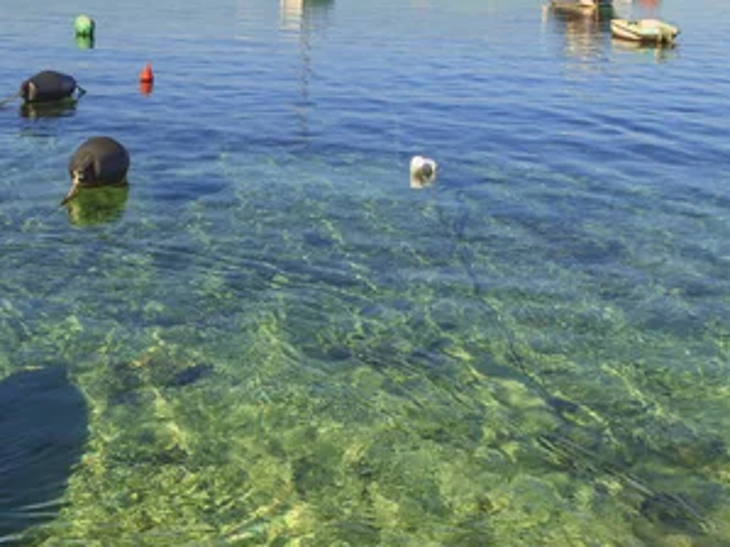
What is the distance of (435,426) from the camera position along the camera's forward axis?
10.9m

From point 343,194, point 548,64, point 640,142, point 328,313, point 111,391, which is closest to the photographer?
point 111,391

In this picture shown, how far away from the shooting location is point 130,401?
1116cm

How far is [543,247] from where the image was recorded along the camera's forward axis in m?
17.2

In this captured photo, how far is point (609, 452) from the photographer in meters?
10.5

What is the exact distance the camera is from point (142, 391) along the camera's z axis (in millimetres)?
11386

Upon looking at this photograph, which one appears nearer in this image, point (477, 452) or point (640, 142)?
point (477, 452)

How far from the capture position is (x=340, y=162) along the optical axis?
2372 cm

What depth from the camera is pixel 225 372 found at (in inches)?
472

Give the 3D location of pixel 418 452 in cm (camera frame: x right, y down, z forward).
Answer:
(56, 192, 1033)

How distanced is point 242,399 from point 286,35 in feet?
151

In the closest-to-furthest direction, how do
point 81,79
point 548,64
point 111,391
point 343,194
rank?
point 111,391 < point 343,194 < point 81,79 < point 548,64

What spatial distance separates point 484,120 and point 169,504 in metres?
22.2

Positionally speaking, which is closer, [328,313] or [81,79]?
[328,313]

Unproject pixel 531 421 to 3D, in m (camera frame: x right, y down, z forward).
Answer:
(1.87, 1.68, 11.11)

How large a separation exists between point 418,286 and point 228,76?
2507cm

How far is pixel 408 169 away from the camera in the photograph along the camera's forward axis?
75.2 ft

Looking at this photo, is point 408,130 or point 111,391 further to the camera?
point 408,130

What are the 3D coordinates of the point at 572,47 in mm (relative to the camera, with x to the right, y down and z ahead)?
(10378, -11380, 49783)

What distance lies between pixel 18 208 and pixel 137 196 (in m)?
2.50

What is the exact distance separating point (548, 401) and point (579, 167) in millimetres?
12966

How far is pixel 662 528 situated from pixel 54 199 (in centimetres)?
1463

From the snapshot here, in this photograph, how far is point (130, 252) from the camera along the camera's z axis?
16.5m
